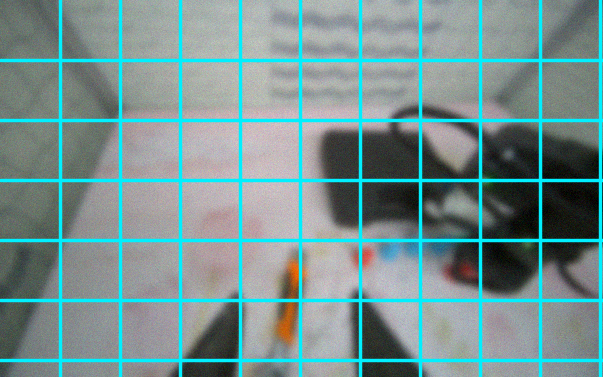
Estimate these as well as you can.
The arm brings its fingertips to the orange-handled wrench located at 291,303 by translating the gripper 0.8cm to the left, 19.1cm down and 13.4cm forward.
